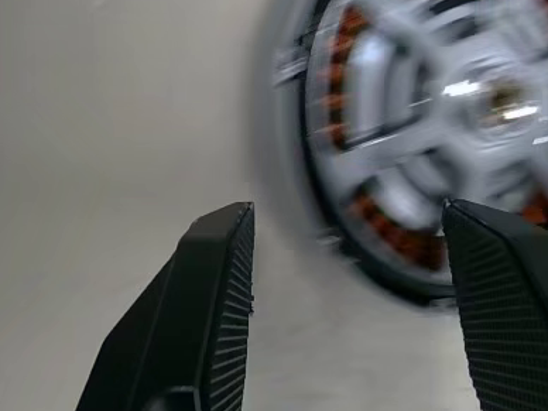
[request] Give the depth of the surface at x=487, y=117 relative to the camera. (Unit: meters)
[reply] It's about 0.14 m away.
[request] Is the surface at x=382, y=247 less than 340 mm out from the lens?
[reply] Yes.
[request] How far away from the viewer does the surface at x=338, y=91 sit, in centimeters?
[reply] I'd estimate 13 cm.
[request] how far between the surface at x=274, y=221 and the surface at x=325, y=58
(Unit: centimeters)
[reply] It's about 4 cm.
